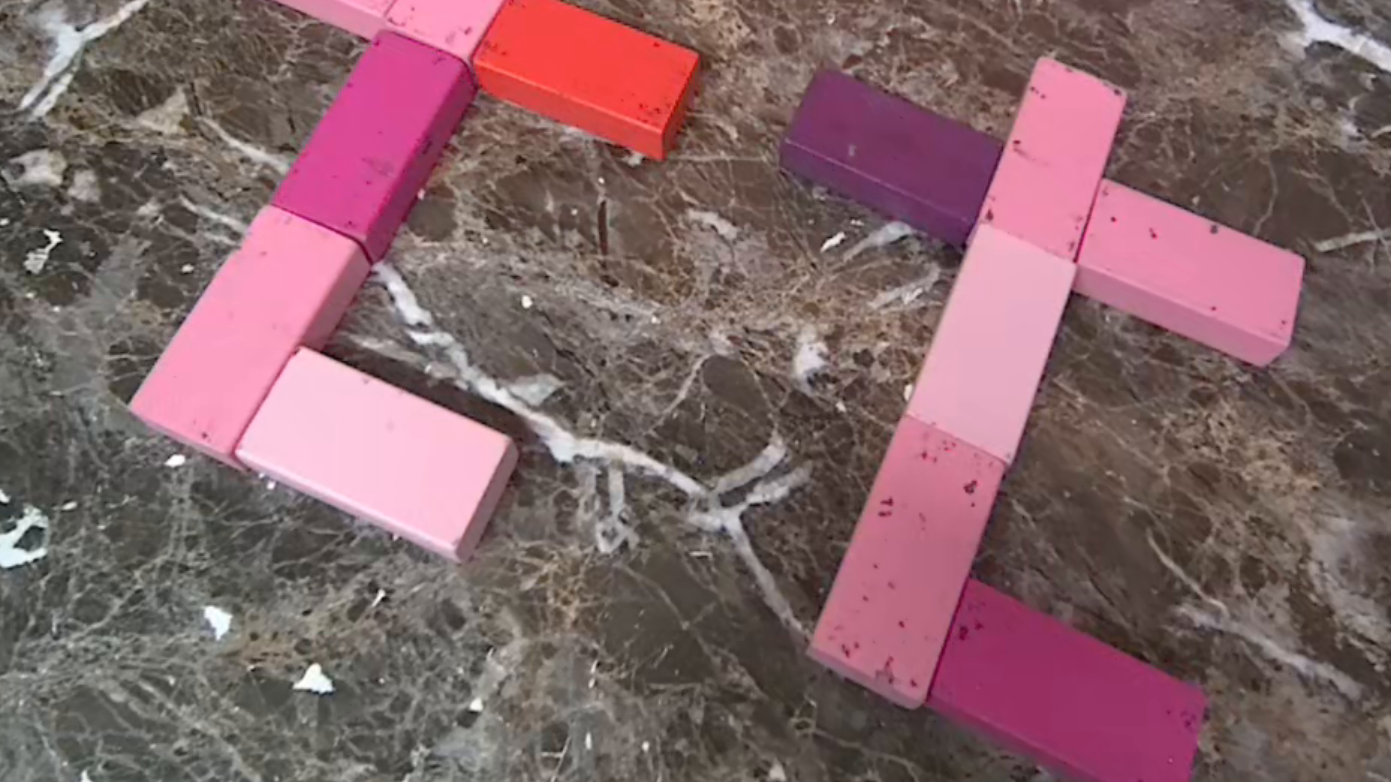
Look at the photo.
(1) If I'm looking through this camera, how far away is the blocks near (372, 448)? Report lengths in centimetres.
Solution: 24.8 centimetres
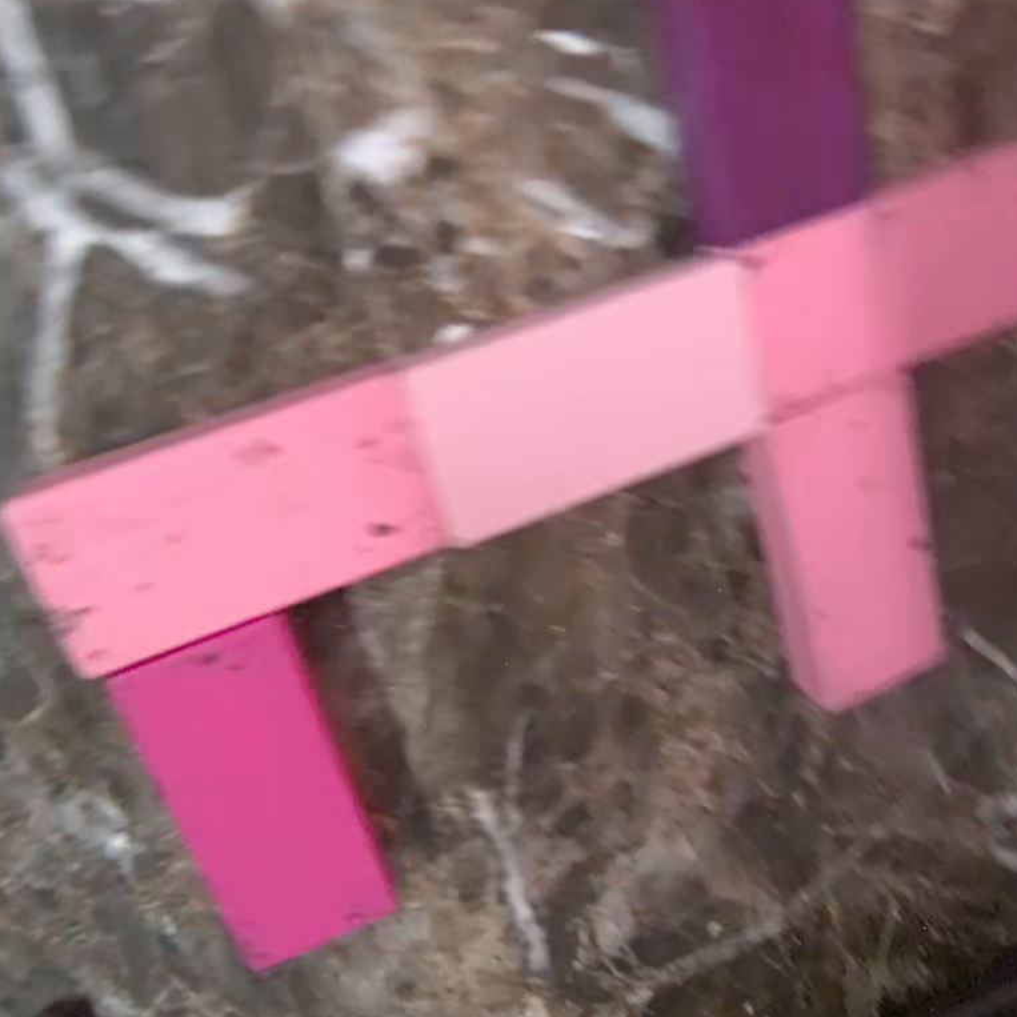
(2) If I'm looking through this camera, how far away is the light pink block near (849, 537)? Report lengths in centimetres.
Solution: 17.6 centimetres
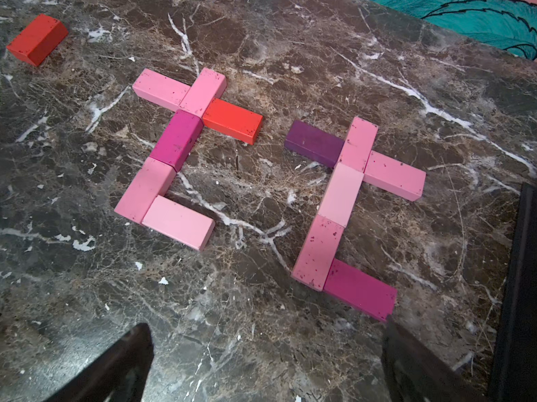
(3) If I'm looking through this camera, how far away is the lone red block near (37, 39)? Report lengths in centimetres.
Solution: 27.3 centimetres
